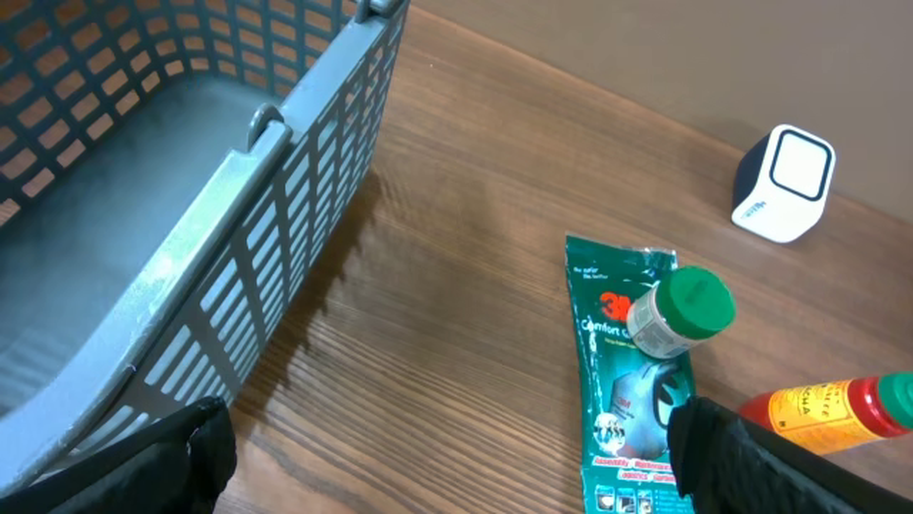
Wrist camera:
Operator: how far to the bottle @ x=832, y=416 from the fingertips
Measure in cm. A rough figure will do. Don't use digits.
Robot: Forty-one centimetres.
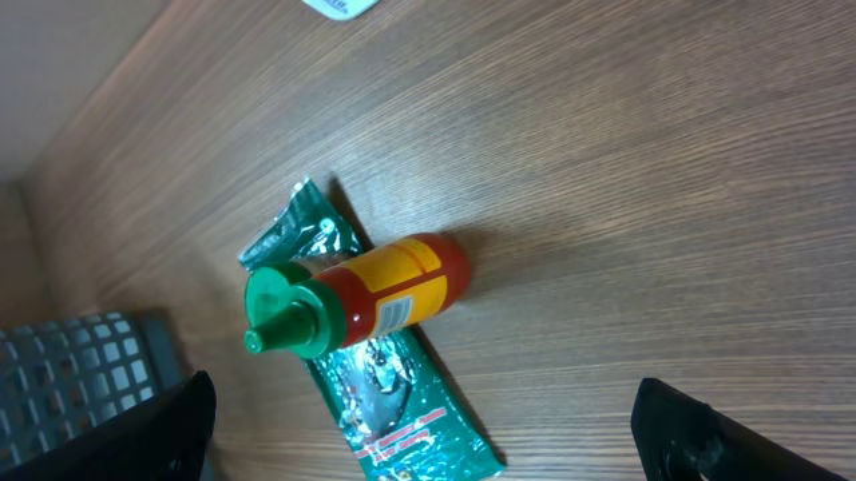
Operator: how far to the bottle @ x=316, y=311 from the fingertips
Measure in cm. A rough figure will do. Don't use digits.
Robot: Thirteen centimetres.
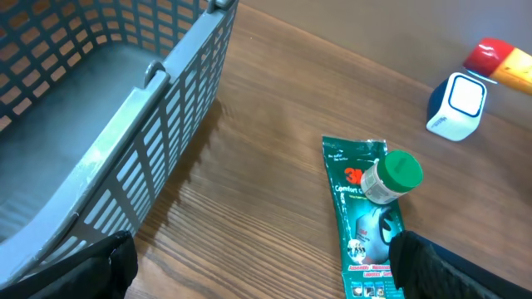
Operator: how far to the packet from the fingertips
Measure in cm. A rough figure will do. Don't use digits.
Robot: Forty centimetres.
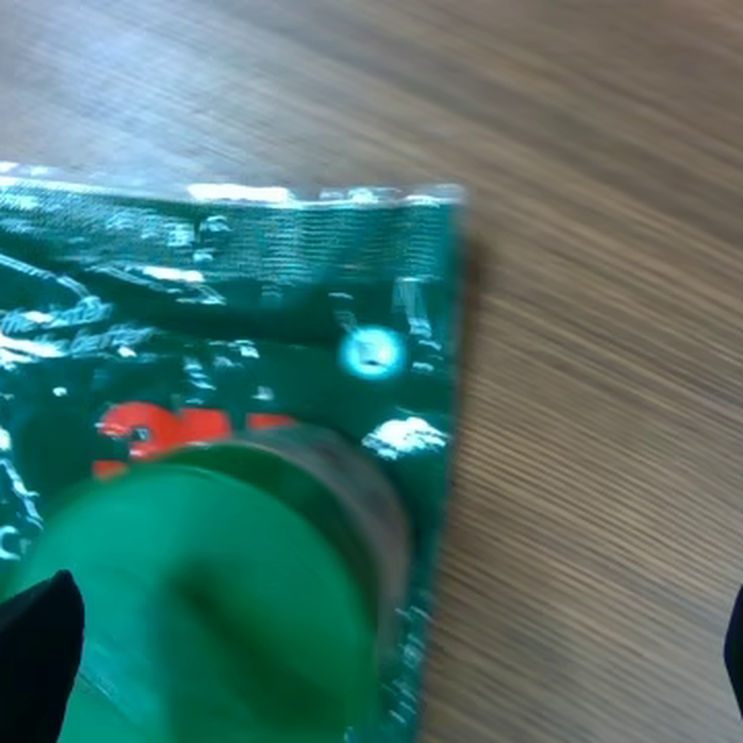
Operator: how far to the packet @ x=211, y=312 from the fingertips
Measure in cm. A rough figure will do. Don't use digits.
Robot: Twelve centimetres.
